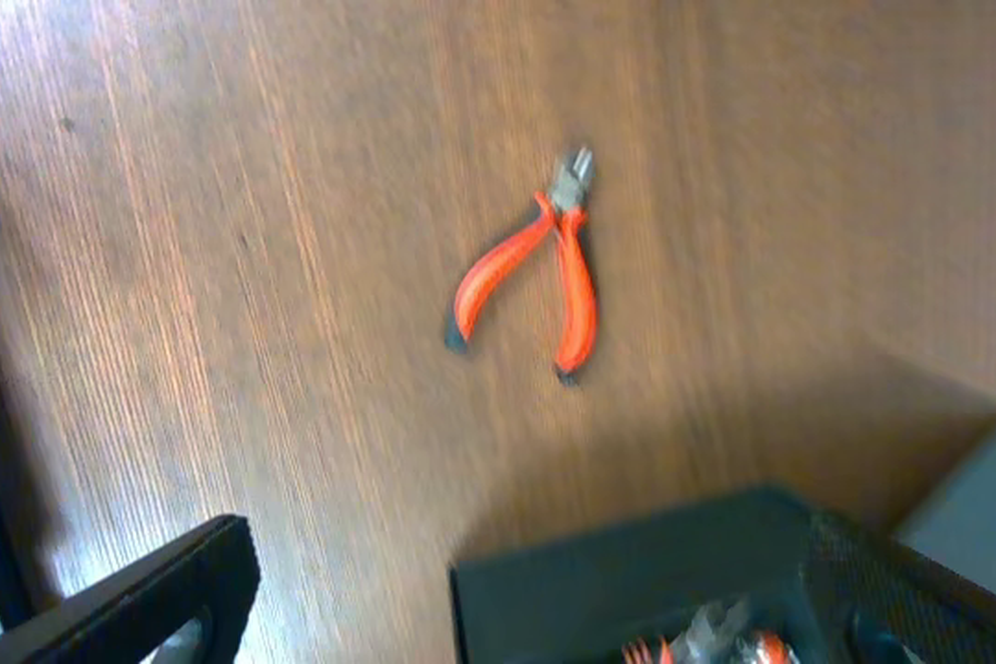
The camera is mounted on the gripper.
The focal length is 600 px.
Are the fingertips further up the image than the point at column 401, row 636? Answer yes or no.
yes

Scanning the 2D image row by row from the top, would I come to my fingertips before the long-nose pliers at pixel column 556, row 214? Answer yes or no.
no

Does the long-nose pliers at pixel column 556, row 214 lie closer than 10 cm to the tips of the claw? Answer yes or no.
no

